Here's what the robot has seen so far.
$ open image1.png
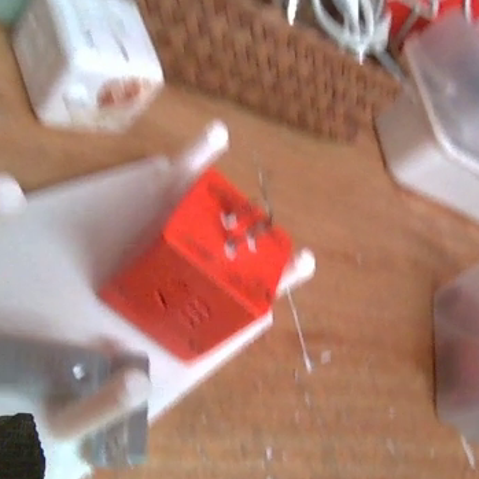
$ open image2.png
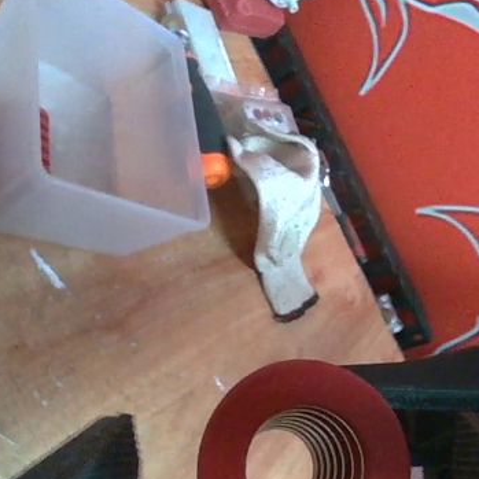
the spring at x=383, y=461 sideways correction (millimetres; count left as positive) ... -16
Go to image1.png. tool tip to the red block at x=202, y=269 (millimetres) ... 136
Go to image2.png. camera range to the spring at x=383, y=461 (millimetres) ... 95
